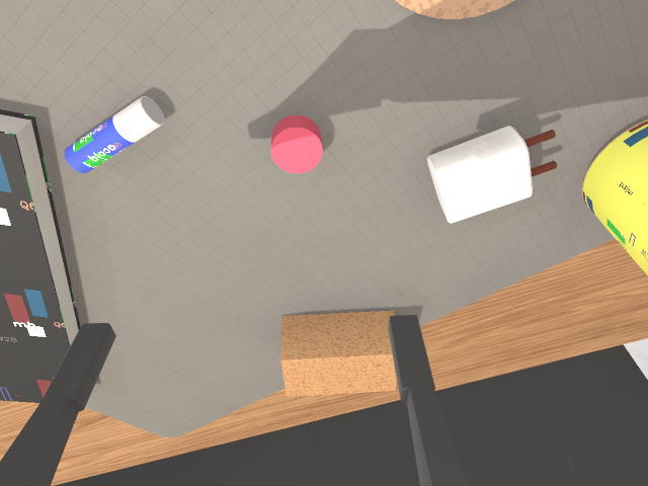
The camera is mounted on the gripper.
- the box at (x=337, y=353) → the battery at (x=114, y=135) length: 0.18 meters
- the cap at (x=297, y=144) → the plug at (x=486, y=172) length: 0.09 meters
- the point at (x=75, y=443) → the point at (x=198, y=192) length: 0.36 meters
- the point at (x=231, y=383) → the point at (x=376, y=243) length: 0.19 meters
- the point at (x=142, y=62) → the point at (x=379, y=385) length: 0.25 meters
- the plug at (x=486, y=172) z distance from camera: 0.20 meters
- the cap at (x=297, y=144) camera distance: 0.20 meters
